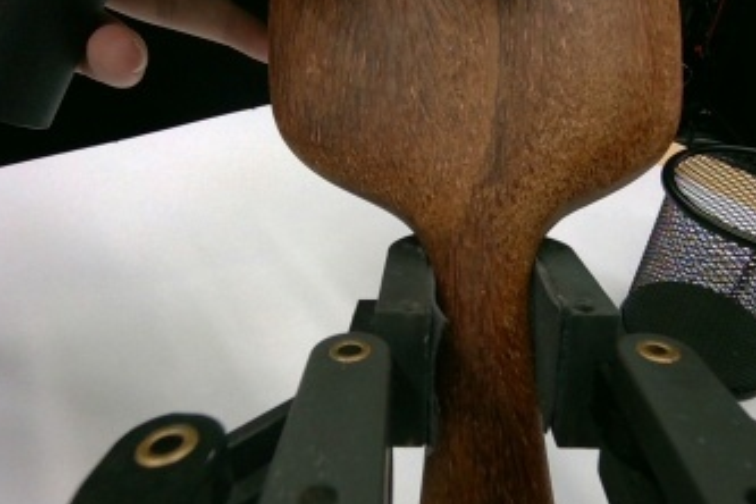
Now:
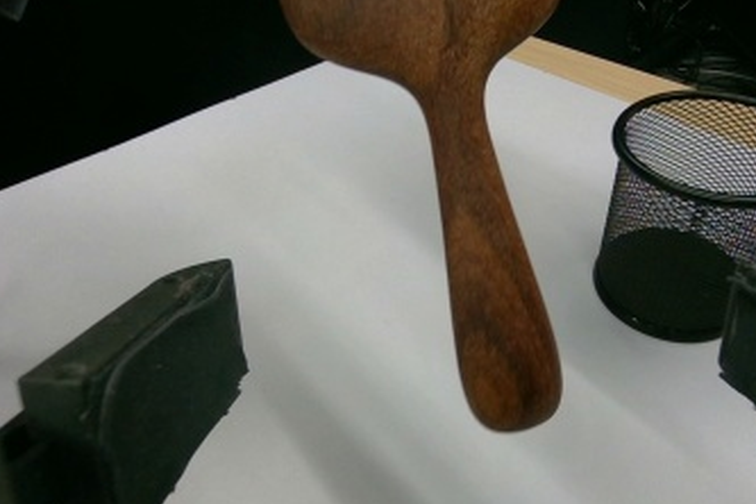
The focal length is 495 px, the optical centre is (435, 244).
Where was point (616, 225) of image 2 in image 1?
[648, 273]
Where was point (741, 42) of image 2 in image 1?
[731, 127]
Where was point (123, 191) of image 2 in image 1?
[122, 184]
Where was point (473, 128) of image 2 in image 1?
moved
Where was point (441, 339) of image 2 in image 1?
hidden
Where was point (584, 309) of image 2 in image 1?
hidden
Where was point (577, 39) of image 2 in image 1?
hidden
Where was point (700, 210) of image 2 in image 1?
[749, 258]
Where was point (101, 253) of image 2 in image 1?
[89, 242]
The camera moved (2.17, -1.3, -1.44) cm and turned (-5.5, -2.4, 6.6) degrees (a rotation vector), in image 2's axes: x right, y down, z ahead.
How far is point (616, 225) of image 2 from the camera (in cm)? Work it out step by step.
Same point in image 1: (648, 273)
Lens distortion: small
Without the rotation = (648, 273) rotated by (5.5, 2.4, -6.6) degrees = (673, 199)
Parallax in x = 673 − 616 = 57 px
Pixels from centre = 673 − 435 = 238 px
Depth = (focal length × move right − pixels from centre × move ahead) / parallax = (495 × 2.17 − 238 × (-1.44)) / 57 = (1074.15 − (-342.72)) / 57 = 1416.87 / 57 = 24.9 cm
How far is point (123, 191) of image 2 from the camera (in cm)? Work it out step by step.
Same point in image 1: (122, 184)
Lens distortion: small
Without the rotation = (122, 184) rotated by (5.5, 2.4, -6.6) degrees = (139, 172)
Parallax in y = 172 − 191 = -19 px
Pixels from centre = 172 − 244 = -72 px
Depth = (focal length × move down − pixels from centre × move ahead) / parallax = (495 × (-1.3) − (-72) × (-1.44)) / (-19) = (-643.5 − 103.68) / (-19) = -747.18 / (-19) = 39.3 cm
